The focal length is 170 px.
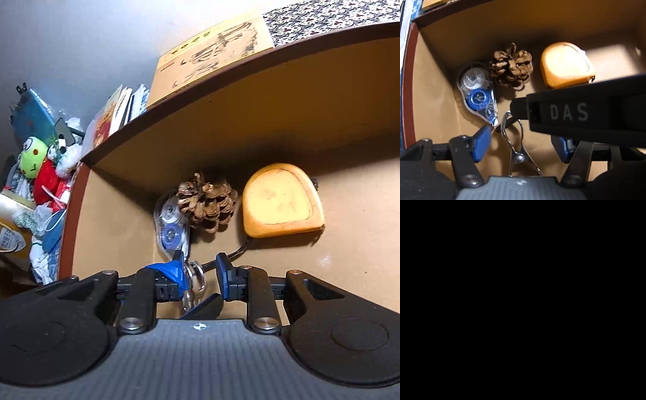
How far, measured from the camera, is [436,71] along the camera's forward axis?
0.167 metres

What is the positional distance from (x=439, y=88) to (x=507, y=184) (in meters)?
0.142

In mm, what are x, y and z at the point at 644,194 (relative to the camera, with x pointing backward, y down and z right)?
(-44, 36, 44)

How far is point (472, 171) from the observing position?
6.6 cm

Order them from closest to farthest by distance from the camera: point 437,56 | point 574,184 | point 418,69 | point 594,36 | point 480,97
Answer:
point 574,184 < point 418,69 < point 437,56 < point 480,97 < point 594,36

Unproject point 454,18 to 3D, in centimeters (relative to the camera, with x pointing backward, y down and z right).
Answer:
(-14.0, -7.6, -6.5)

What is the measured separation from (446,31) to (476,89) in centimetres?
7.7

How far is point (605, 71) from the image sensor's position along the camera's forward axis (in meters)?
0.216

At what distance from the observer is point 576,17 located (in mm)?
189

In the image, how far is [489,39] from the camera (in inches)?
7.19

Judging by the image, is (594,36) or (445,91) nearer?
(445,91)

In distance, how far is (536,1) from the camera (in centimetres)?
15.4

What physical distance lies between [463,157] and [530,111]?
0.040 m

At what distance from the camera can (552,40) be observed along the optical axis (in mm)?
218

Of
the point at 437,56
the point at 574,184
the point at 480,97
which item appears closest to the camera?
the point at 574,184

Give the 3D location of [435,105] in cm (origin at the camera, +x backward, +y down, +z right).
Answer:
(-14.9, 0.6, -8.2)

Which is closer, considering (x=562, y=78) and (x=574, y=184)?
(x=574, y=184)

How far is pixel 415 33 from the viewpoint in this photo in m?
0.125

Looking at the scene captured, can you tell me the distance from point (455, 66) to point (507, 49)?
0.071 m

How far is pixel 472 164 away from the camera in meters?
0.072

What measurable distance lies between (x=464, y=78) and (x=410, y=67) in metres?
0.094

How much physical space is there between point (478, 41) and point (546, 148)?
14.1 centimetres

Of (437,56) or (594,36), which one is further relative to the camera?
(594,36)
